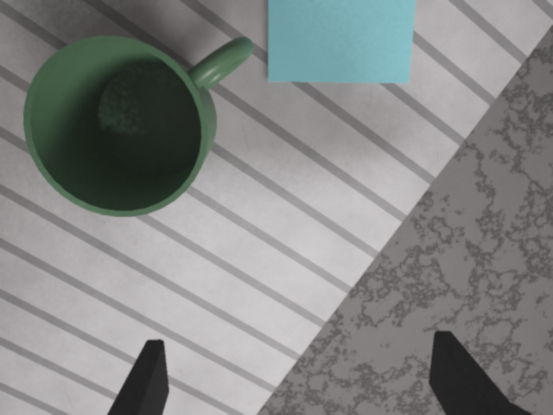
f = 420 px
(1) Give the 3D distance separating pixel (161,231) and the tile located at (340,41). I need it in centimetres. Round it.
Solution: They're about 18 centimetres apart.
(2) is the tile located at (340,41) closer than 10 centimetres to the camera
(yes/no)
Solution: No
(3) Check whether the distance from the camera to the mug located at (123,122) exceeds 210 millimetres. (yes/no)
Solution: Yes
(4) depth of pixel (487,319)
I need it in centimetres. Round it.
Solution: Close to 133 centimetres.
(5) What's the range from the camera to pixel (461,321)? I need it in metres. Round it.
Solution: It's about 1.32 metres away.
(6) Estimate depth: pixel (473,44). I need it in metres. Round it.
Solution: I'd say 0.30 metres.
